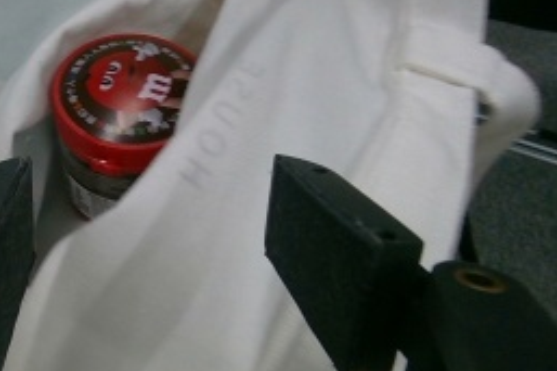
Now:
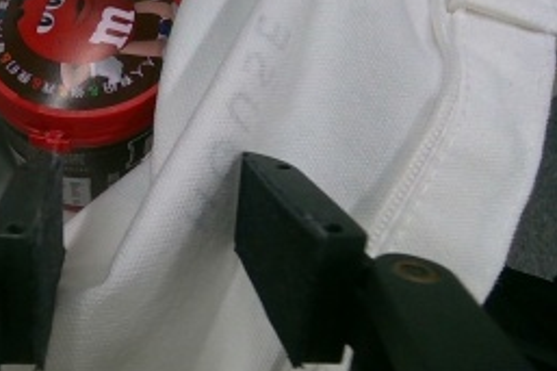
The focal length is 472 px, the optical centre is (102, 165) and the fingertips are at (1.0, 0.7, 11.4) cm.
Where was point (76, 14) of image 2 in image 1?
[129, 77]
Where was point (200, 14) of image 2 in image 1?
[205, 64]
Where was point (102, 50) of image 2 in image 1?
[147, 103]
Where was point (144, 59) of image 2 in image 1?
[177, 111]
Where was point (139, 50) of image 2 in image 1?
[174, 104]
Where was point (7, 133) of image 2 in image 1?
[69, 164]
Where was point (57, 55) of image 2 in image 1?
[115, 105]
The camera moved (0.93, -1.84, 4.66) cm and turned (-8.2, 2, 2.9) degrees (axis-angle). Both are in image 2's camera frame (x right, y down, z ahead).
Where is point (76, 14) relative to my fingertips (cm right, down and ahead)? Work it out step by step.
Same point in image 1: (129, 77)
Lens distortion: small
Without the rotation = (129, 77) rotated by (8.2, -2, -2.9) degrees = (107, 4)
Shift in x = 107 - 76 = 31 px
Pixels from centre = 107 - 102 = 5 px
Depth = (focal length * move right - pixels from centre * move ahead) / shift = (472 * 0.93 - 5 * 4.66) / 31 = (438.96 - 23.3) / 31 = 415.66 / 31 = 13.4 cm
Right of the camera = (x - centre x) * depth / focal length = (76 - 102) * 13.4 / 472 = -0.7 cm
Down from the camera = (y - centre y) * depth / focal length = (14 - 165) * 13.4 / 472 = -4.3 cm
From the fingertips = (right, down, depth) - fingertips = (-0.7, -4.3, 13.4) - (1.0, 0.7, 11.4) = (-1.7, -5.0, 2.0) cm
Is that point where the fingertips would close? no
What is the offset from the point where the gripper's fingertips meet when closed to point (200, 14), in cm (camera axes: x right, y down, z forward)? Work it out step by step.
Same point in image 1: (205, 64)
Lens distortion: too large to triangulate
Depth ~ 12.6 cm
Right of the camera = (x - centre x) * depth / focal length = (200 - 102) * 12.6 / 472 = 2.6 cm
Down from the camera = (y - centre y) * depth / focal length = (14 - 165) * 12.6 / 472 = -4.0 cm
From the fingertips = (right, down, depth) - fingertips = (2.6, -4.0, 12.6) - (1.0, 0.7, 11.4) = (1.6, -4.7, 1.2) cm
Is that point where the fingertips would close? no
